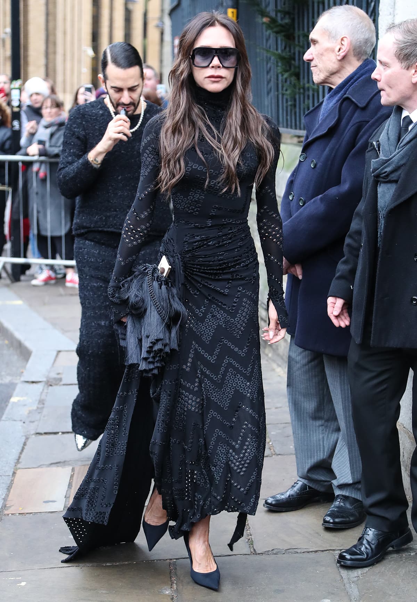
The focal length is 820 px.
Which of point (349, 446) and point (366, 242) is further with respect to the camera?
point (349, 446)

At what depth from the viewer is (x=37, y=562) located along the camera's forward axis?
129 inches

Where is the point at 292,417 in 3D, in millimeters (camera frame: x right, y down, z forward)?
(391, 542, 3814)

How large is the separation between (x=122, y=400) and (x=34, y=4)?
55.0 m

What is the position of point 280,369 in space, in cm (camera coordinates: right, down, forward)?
(53, 50, 602)

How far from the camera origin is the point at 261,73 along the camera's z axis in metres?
7.16

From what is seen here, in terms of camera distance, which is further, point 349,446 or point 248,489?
point 349,446

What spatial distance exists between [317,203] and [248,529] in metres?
1.43

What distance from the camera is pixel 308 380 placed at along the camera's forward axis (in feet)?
12.3

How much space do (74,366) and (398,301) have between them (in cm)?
359

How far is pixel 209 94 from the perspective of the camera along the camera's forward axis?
120 inches

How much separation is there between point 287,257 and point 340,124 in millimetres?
605

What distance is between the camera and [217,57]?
9.68ft

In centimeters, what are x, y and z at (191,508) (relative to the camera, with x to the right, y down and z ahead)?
(-6, 77, 304)

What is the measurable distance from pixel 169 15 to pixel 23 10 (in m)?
41.4

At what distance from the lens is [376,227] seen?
9.87ft

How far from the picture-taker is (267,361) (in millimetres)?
6336

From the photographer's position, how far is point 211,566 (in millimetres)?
3078

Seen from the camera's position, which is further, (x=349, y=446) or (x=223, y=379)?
(x=349, y=446)

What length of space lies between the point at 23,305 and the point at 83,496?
17.2ft

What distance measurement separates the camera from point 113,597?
2.99m
